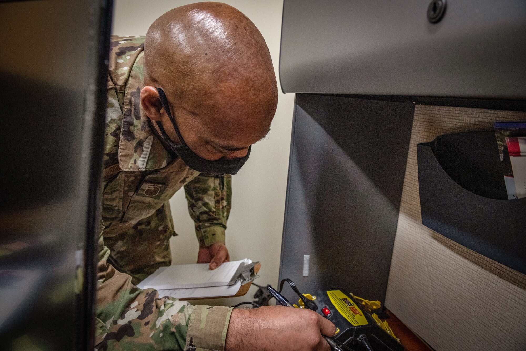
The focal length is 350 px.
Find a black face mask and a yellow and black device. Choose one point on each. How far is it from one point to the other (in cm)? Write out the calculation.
Black face mask: at (191, 155), depth ~ 54.3 cm
Yellow and black device: at (354, 320), depth ~ 50.8 cm
Difference across the image ~ 34.1 cm
Depth difference = 54.3 - 50.8 = 3.5 cm
Total distance = sqrt(difference across the image**2 + depth difference**2) = sqrt(34.1**2 + 3.5**2) = 34.3 cm
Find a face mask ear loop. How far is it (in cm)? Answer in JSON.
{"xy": [169, 114], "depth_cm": 50.5}
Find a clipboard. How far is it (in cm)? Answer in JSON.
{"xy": [239, 291], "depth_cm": 61.6}
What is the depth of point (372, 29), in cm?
33.3
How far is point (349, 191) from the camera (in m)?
0.593
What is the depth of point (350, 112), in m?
0.553
